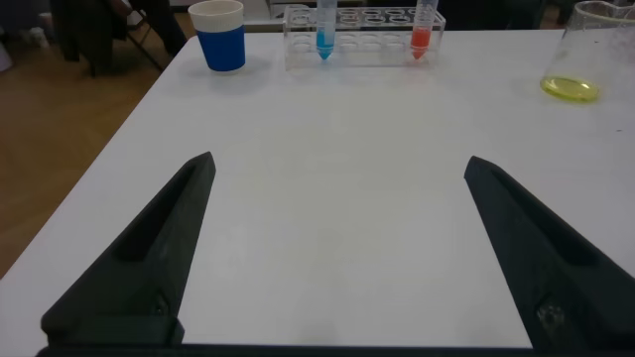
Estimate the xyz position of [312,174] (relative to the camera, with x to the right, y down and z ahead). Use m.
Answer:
(0.000, -0.003, 0.334)

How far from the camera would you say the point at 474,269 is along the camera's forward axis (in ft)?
0.829

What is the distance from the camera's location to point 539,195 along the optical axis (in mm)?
309

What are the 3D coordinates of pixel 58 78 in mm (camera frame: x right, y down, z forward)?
(-1656, -643, 2071)

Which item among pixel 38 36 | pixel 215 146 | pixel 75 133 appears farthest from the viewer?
pixel 38 36

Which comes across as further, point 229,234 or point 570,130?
point 570,130

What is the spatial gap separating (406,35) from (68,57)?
223.6 centimetres

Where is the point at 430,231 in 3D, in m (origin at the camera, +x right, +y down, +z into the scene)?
(0.103, 0.048, 0.280)

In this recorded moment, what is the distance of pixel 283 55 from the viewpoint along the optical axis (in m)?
0.552

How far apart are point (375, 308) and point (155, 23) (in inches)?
82.89

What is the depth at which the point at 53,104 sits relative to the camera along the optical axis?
1.840 meters

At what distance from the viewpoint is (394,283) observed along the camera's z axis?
9.65 inches

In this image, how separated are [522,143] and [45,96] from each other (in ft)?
7.986

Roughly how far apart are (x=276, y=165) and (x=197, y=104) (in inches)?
6.73

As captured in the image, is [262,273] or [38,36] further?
[38,36]

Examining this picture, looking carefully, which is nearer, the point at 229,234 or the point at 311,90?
the point at 229,234

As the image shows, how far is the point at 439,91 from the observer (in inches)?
17.92

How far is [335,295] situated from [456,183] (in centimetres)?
17.3

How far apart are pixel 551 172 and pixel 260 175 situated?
0.303 m

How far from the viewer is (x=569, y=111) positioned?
0.415 m

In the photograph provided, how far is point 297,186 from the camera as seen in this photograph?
32.1 centimetres

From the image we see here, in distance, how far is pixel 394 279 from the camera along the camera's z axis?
24.8 cm

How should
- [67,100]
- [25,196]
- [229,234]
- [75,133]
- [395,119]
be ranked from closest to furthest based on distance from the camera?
[229,234] → [395,119] → [25,196] → [75,133] → [67,100]
